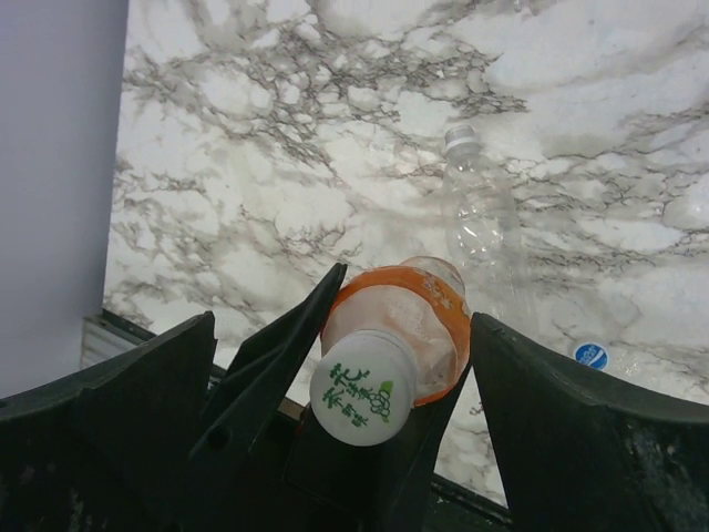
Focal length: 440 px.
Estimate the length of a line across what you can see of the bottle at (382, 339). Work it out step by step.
Real span ≈ 5.6 cm
Edge pixels: (342, 288), (431, 402)
Apparent span = √((431 - 342)² + (402 - 288)²) = 145 px
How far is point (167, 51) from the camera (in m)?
0.57
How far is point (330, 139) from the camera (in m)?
0.48
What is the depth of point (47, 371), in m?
0.68
